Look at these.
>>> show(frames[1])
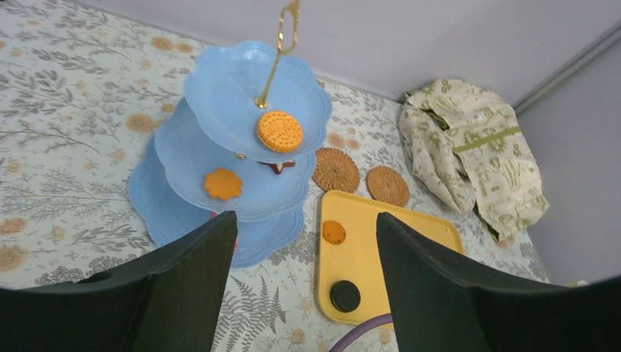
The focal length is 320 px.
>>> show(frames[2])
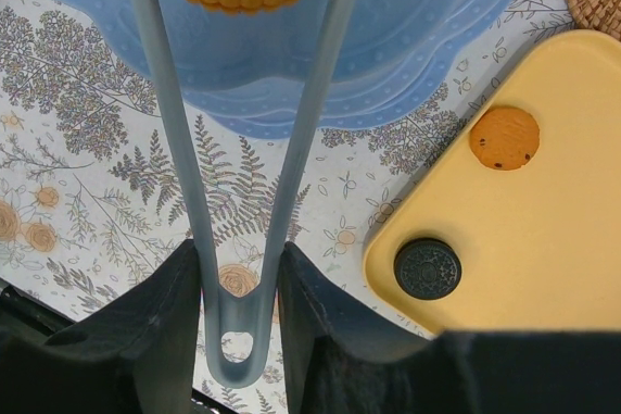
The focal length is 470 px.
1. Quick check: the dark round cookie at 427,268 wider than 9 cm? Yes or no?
No.
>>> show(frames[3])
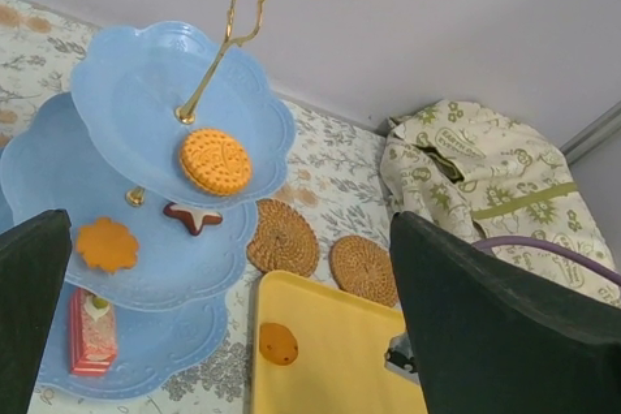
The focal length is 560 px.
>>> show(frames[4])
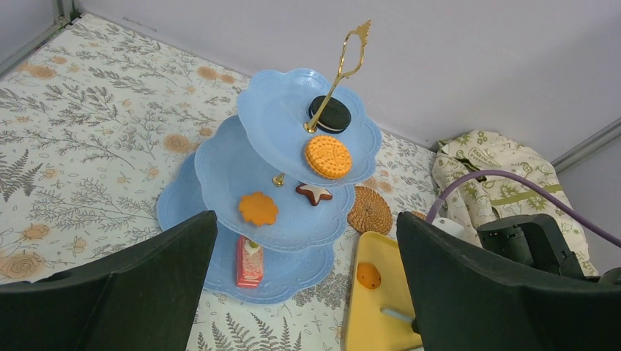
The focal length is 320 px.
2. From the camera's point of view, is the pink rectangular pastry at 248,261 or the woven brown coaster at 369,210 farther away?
Probably the woven brown coaster.
